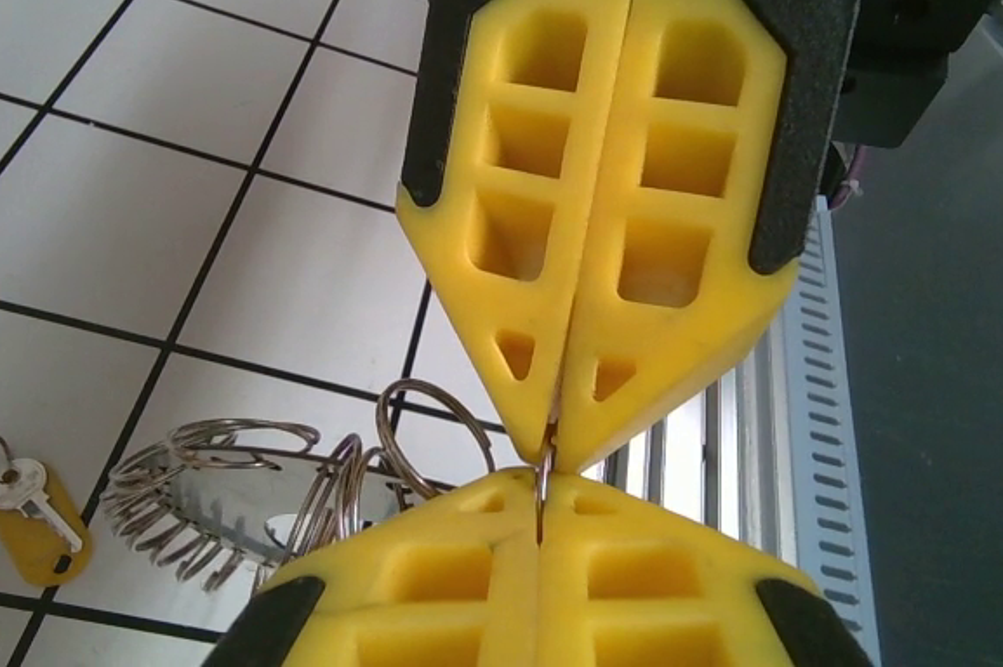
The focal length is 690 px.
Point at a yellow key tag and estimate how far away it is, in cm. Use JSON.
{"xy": [42, 554], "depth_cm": 23.9}
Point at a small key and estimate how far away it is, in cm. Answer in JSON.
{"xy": [26, 497], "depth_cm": 24.6}
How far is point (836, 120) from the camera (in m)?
0.13
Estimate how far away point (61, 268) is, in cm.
29.2
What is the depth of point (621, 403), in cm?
8.4
